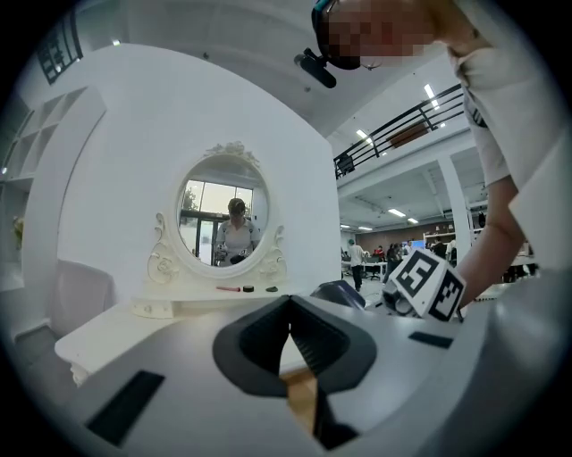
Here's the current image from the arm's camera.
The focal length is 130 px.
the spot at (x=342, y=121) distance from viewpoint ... 3541 millimeters
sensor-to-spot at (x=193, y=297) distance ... 401 millimeters
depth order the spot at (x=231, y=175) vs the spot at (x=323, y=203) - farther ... The spot at (x=323, y=203)
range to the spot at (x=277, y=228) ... 710 millimeters
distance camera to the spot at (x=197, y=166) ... 551 millimeters
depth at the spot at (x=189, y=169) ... 525 millimeters
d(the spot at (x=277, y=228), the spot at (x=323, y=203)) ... 428 millimeters
